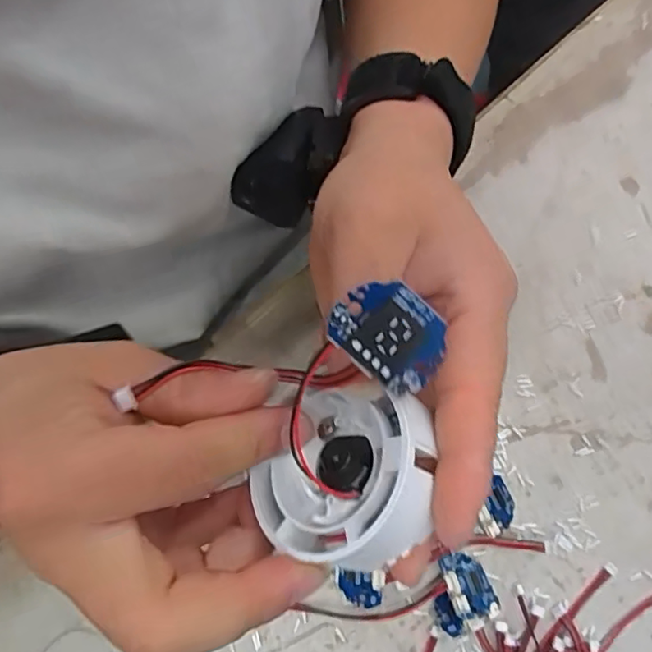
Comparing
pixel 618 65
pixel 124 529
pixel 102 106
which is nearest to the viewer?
pixel 124 529

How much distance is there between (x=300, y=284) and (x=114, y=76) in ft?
0.485

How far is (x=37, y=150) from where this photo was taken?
19.1 centimetres

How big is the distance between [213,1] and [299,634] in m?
0.264

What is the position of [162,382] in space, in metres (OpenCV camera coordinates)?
(-0.047, 0.016, 0.161)

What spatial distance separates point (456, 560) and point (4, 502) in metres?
0.201

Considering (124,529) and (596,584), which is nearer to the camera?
(124,529)

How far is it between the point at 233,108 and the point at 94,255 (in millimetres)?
80

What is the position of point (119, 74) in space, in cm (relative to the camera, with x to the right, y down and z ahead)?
(-6.9, -8.3, 18.7)

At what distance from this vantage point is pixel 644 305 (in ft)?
0.994

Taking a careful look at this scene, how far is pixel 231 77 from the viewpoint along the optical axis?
0.663 feet

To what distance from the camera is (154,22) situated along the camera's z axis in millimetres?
184

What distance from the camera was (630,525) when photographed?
0.275 metres

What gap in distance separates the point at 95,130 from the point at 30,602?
0.216 meters

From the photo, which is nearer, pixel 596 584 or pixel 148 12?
pixel 148 12

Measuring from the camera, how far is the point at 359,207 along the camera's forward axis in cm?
16.0

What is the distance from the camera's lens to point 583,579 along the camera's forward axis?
0.878 feet

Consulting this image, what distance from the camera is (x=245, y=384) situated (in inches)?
6.07

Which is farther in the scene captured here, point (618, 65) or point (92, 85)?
point (618, 65)

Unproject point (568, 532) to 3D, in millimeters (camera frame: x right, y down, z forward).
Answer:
(118, 100, 273)

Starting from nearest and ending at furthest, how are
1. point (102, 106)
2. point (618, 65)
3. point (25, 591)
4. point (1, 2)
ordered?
point (1, 2)
point (102, 106)
point (25, 591)
point (618, 65)

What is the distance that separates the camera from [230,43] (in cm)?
19.6

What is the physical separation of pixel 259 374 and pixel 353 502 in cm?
4.3
